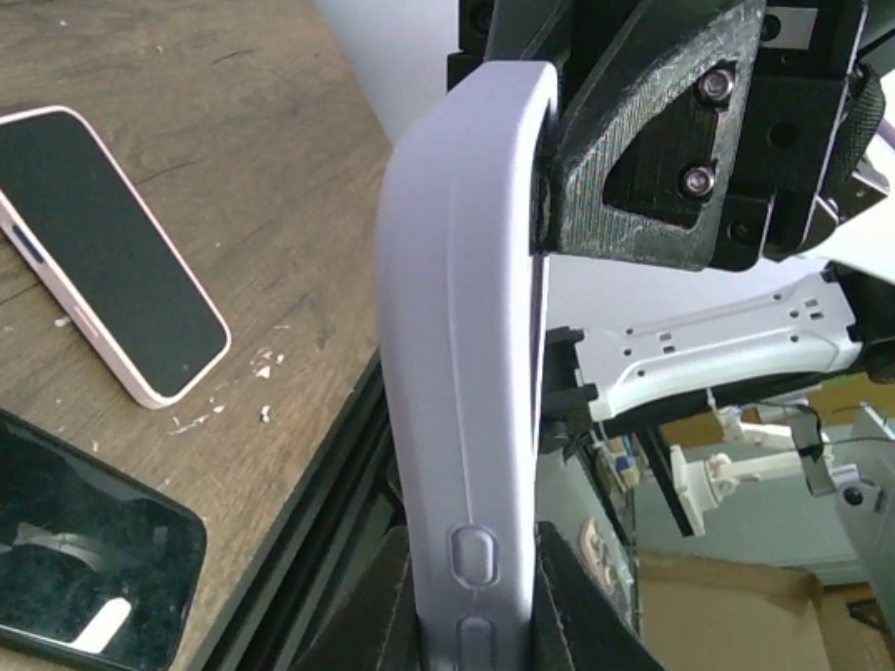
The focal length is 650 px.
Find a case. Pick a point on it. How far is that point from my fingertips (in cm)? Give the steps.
Where the fingertips would meet: pixel (473, 563), depth ≈ 9.5 cm
Case: pixel (463, 420), depth ≈ 5.9 cm
Ahead = object depth − fingertip depth = 5.9 − 9.5 = -3.6 cm
Right of the fingertips ≈ -0.1 cm
Down from the fingertips ≈ -2.6 cm
Straight-line distance = √(ahead² + right² + down²) = √((-3.6)² + (-0.1)² + (-2.6)²) = 4.4 cm
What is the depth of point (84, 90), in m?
0.36
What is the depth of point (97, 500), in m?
0.28
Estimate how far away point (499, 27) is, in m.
0.14
